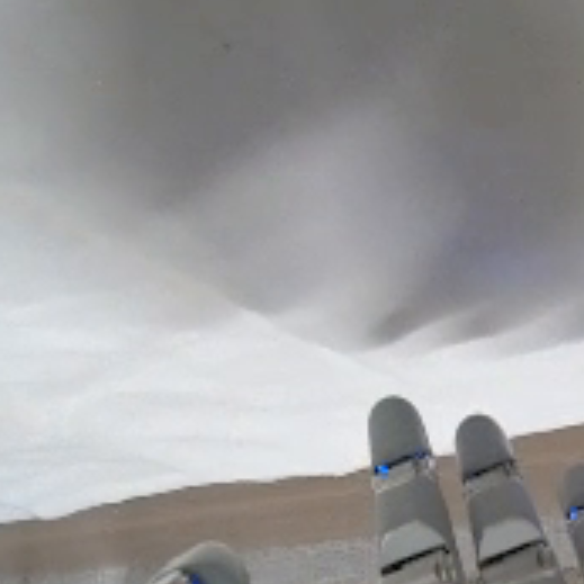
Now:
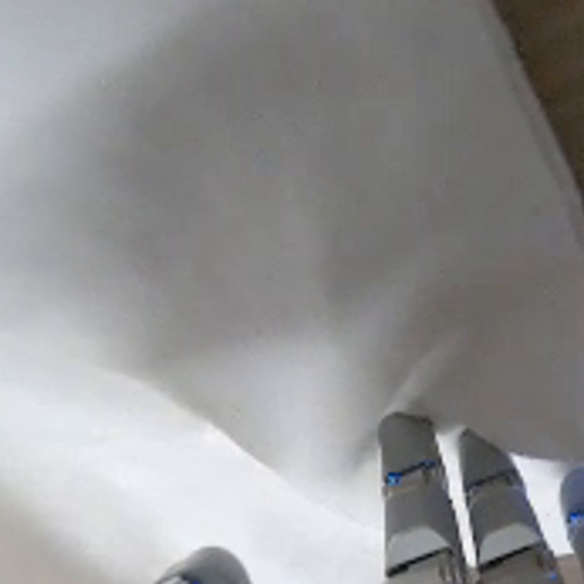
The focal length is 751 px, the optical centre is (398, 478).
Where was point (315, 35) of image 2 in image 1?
out of view
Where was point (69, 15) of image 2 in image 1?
out of view
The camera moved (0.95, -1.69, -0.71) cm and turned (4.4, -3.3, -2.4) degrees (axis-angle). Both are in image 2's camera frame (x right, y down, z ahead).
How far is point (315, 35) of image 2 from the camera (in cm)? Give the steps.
In image 1: out of view, so can't triangulate
Estimated depth ~ 8.6 cm
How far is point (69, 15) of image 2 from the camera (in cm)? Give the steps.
In image 1: out of view, so can't triangulate
Estimated depth ~ 8.4 cm
